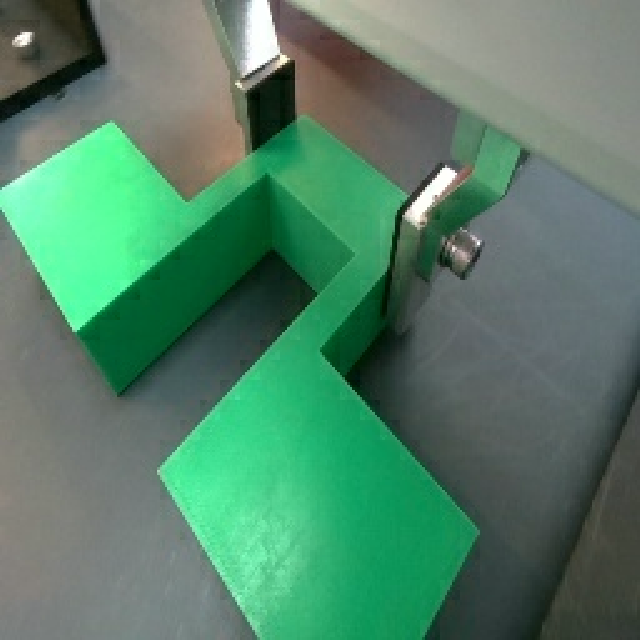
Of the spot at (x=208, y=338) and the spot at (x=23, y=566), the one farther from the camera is the spot at (x=208, y=338).
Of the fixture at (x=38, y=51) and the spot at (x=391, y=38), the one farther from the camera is the fixture at (x=38, y=51).
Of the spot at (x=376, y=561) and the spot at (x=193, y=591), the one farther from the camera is the spot at (x=193, y=591).
